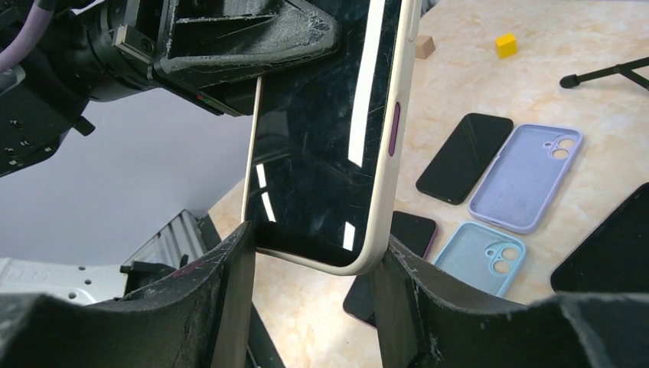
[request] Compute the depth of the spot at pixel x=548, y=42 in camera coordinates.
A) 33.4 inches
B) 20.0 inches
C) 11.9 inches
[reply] B
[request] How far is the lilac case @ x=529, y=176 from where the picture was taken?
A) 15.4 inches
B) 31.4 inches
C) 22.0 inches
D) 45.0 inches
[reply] A
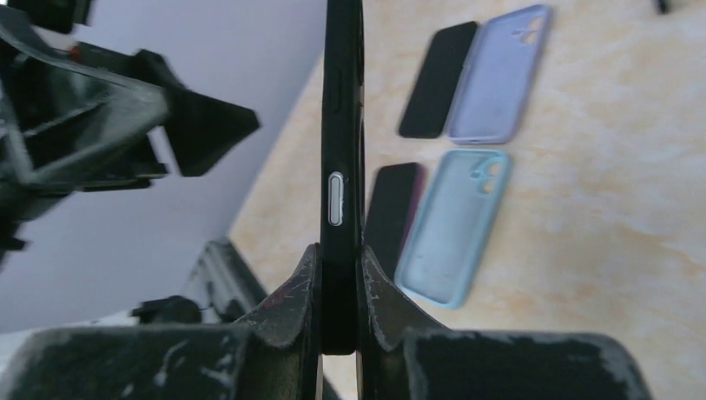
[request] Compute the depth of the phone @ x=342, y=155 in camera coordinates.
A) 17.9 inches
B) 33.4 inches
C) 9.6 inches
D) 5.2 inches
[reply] D
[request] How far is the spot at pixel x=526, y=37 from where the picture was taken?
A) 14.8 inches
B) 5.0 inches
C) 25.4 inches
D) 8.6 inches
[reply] A
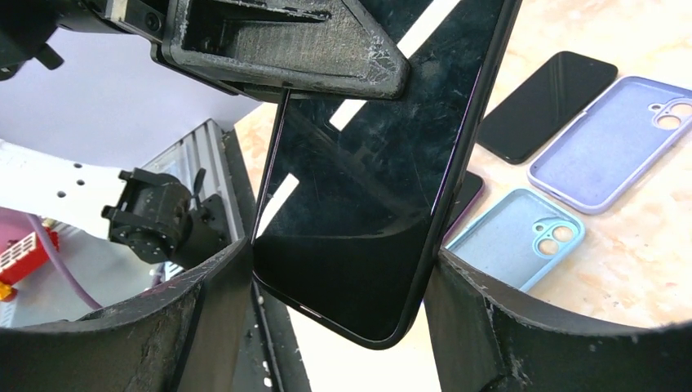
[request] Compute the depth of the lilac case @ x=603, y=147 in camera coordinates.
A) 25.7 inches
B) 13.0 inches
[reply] B
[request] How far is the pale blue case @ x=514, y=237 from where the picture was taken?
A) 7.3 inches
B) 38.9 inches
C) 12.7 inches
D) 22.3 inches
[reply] C
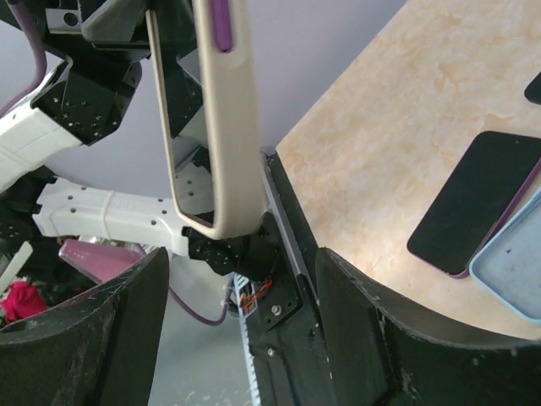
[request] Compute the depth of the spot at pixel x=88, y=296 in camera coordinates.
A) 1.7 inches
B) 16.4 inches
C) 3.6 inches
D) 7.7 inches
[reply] C
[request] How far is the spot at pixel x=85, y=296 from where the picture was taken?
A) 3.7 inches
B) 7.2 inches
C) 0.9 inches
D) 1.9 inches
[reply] A
